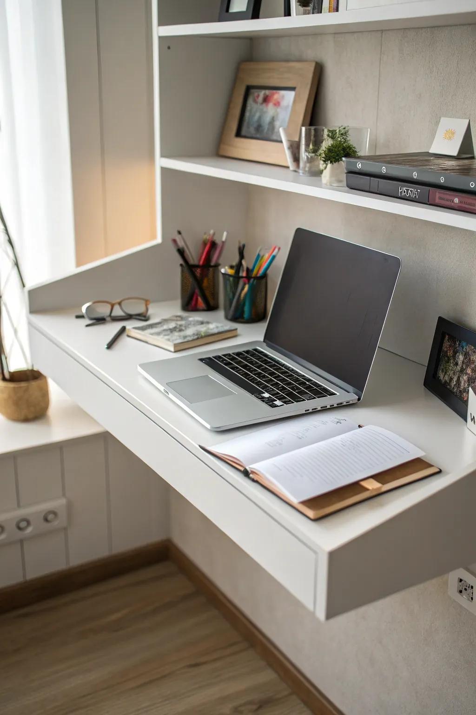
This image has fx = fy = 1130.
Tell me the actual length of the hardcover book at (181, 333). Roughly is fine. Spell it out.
twenty centimetres
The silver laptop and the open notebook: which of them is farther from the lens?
the silver laptop
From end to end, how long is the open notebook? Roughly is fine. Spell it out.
thirty-two centimetres
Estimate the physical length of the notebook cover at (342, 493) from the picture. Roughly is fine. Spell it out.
thirty-two centimetres
